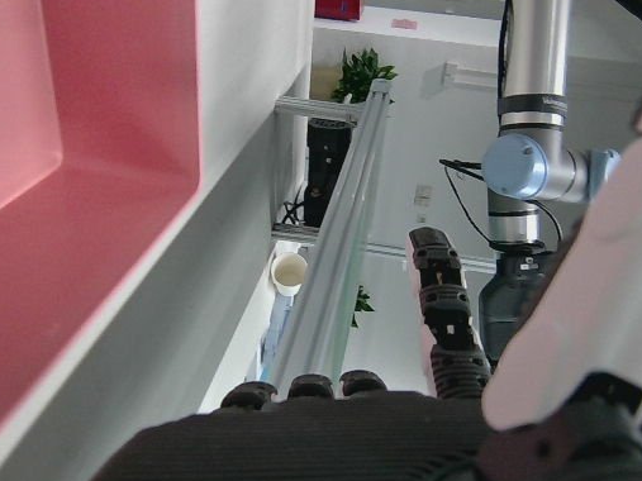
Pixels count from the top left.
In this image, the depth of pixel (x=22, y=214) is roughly 0.337 metres.
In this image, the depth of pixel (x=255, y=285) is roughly 1.086 metres.
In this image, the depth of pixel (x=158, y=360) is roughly 0.657 metres.
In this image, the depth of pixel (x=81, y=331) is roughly 0.269 metres.
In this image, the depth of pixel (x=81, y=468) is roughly 0.513 metres.
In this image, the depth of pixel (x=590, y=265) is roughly 0.074 metres.
